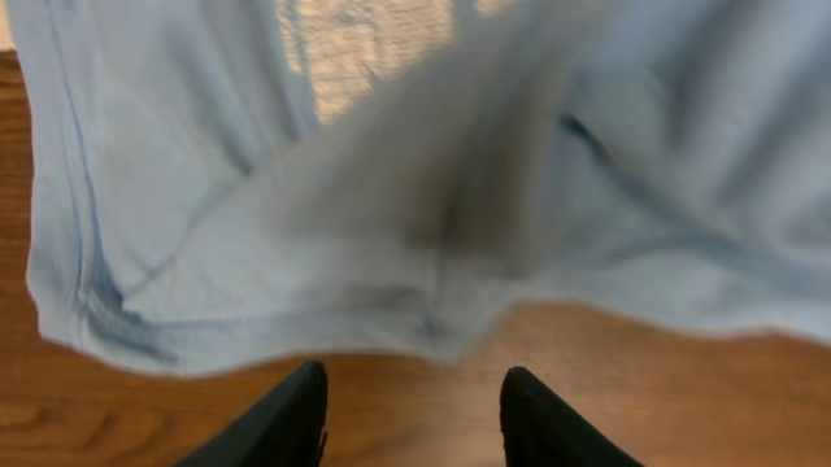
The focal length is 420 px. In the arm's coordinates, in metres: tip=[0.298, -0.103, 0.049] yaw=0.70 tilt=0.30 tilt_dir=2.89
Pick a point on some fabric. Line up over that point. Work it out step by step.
Fabric: at (584, 162)
Going straight down, the gripper lands at: (443, 294)
Gap right in the picture ≈ 0.044 m
Gap up in the picture ≈ 0.048 m
Picture right, in the arm's axes = (cos(yaw), sin(yaw)) = (cos(0.70), sin(0.70)) = (0.765, 0.644)
Picture up, in the arm's axes = (-sin(yaw), cos(yaw)) = (-0.644, 0.765)
Move = gap right × picture right + gap up × picture up = 0.044 × (0.765, 0.644) + 0.048 × (-0.644, 0.765) = (0.003, 0.065) m
Goal = tip + move = (0.298, -0.103) + (0.003, 0.065) = (0.301, -0.038) m
Distance to move = √(0.003² + 0.065²) = 0.065 m
Lined up to begin with (within 0.02 m)? 0.065 ≥ 0.02, so no
